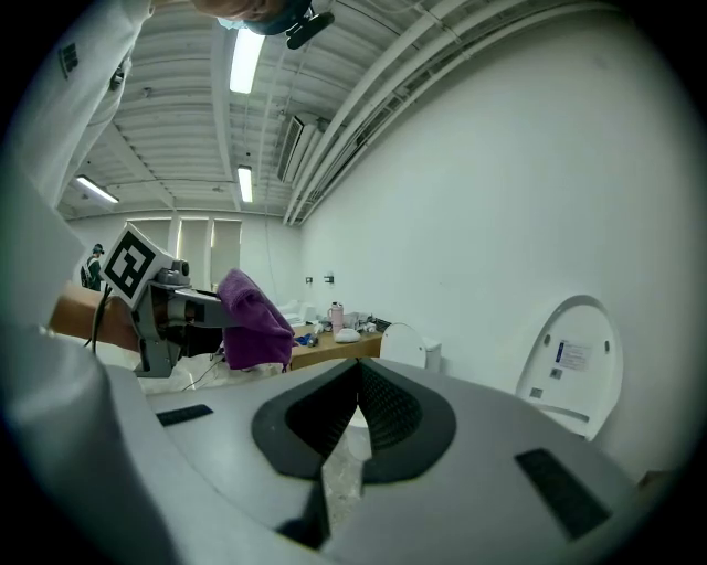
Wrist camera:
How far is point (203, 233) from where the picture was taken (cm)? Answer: Estimated at 318.7 cm.
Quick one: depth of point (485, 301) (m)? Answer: Roughly 0.717 m from the viewpoint.
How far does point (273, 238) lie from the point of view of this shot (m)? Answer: Roughly 3.910 m.
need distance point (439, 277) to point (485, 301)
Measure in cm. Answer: ~31.1 cm
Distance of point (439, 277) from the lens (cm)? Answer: Roughly 96.2 cm from the viewpoint.
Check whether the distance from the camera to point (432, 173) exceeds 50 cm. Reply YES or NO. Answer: YES
